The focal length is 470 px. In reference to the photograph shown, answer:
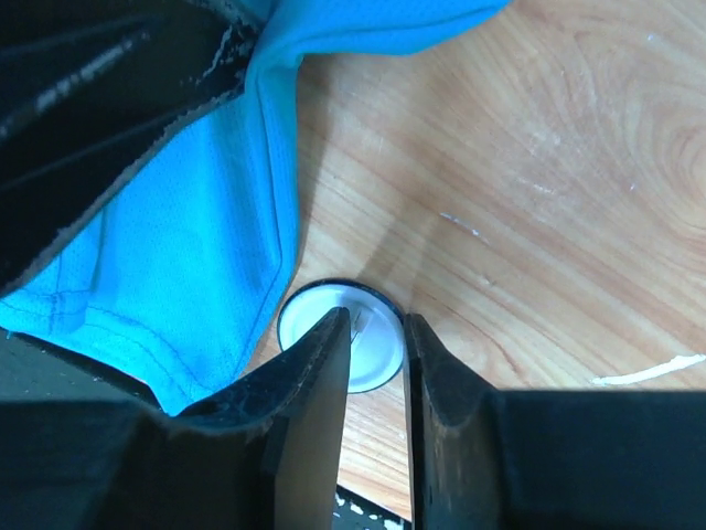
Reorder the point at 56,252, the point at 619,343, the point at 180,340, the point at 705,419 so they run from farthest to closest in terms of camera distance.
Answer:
the point at 180,340 > the point at 619,343 > the point at 56,252 > the point at 705,419

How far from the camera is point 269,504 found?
0.064 m

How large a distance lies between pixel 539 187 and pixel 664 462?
0.104 metres

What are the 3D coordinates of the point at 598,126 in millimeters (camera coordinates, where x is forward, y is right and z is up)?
(114, 62, 35)

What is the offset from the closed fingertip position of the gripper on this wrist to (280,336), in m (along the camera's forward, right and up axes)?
(0.008, -0.030, -0.006)

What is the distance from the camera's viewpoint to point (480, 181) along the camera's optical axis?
126 millimetres

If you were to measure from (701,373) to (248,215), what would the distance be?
5.76 inches

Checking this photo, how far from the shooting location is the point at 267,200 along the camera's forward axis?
13.4cm

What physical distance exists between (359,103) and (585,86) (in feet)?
0.185

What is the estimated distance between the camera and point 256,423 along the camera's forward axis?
0.064 metres

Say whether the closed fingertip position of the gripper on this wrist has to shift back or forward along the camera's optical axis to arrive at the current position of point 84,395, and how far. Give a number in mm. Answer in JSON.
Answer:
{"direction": "forward", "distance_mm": 42}

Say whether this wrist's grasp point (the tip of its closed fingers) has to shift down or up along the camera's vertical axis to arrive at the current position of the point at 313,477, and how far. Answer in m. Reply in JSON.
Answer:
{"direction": "down", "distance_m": 0.024}

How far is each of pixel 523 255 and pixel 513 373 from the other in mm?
43

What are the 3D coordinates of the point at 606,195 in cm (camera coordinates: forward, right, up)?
(12.1, 6.8, 1.8)

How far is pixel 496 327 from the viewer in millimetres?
145

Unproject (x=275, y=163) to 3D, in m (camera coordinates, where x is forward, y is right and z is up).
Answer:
(0.127, -0.020, 0.027)

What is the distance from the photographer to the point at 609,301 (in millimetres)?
134

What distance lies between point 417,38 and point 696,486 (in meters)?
0.103

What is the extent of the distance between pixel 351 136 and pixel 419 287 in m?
0.049

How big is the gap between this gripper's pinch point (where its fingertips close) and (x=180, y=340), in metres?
0.065

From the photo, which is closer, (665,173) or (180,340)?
(665,173)

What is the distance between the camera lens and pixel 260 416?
7.1 centimetres

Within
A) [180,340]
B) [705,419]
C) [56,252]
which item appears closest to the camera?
[705,419]

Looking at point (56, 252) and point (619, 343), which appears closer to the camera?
point (56, 252)

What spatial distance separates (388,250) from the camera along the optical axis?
14.0 cm

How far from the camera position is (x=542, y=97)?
0.114 m

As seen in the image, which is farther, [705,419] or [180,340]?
[180,340]
